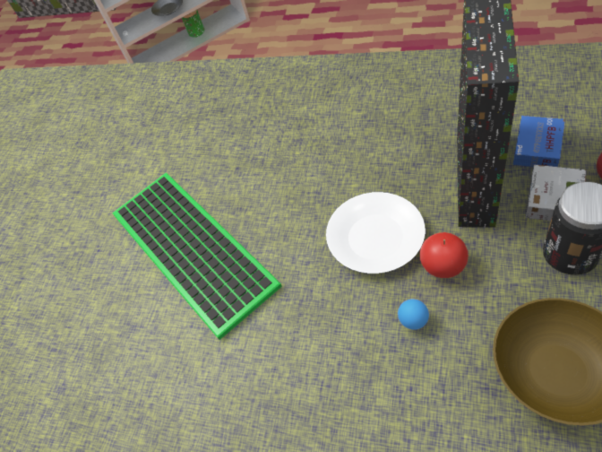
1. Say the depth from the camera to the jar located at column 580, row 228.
0.727 m
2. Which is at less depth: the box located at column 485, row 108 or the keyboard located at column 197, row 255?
the box
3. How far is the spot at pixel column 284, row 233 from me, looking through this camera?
0.950 m
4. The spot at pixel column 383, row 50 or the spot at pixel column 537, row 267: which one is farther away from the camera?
the spot at pixel column 383, row 50
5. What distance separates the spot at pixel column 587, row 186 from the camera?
0.743 m
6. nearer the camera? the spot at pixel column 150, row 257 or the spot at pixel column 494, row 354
the spot at pixel column 494, row 354
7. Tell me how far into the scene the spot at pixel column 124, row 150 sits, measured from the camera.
1.150 m
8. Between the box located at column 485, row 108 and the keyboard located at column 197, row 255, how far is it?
0.510 m
